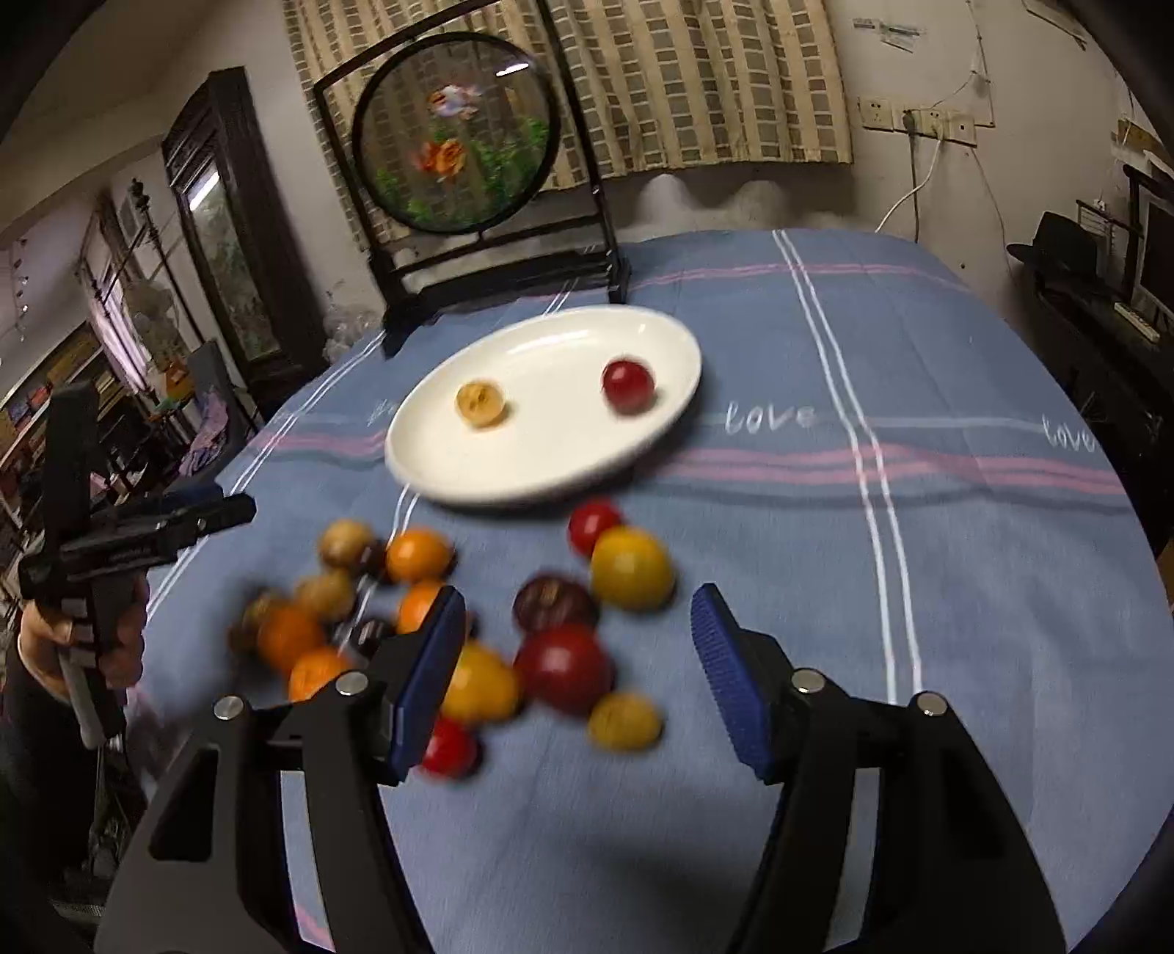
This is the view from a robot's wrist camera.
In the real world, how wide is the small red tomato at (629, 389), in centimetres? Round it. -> 4 cm.
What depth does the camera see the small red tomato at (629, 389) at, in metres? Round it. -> 0.31 m.
